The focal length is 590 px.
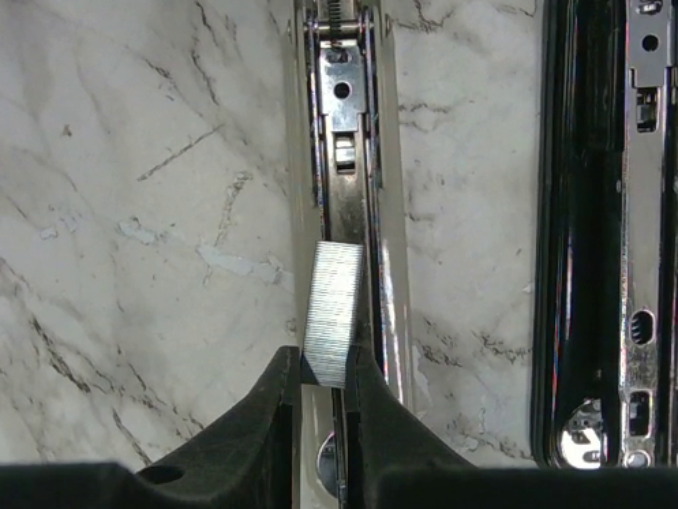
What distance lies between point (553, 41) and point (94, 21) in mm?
135

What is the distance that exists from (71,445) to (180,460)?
5.94 inches

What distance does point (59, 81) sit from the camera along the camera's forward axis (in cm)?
18.6

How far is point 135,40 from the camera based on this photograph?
0.182 m

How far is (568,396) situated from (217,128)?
13.4 cm

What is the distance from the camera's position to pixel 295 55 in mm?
175

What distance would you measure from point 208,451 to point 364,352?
59mm

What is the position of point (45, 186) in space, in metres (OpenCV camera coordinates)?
(-0.094, -0.022, 0.191)

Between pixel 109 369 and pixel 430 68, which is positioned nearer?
pixel 430 68

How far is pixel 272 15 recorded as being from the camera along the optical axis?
7.00 inches

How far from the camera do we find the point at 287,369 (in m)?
0.123

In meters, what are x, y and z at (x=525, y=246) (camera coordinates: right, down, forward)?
(0.057, -0.002, 0.180)

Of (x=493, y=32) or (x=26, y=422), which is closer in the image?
(x=493, y=32)

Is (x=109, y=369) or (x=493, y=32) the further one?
(x=109, y=369)

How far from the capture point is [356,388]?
0.110m

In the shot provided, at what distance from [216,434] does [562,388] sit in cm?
12.2

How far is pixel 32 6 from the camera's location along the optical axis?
0.184 m

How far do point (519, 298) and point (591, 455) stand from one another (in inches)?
2.06

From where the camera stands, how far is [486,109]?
6.92 inches

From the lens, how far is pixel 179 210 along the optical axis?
188mm

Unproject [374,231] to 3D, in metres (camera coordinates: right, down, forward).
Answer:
(0.010, -0.006, 0.168)
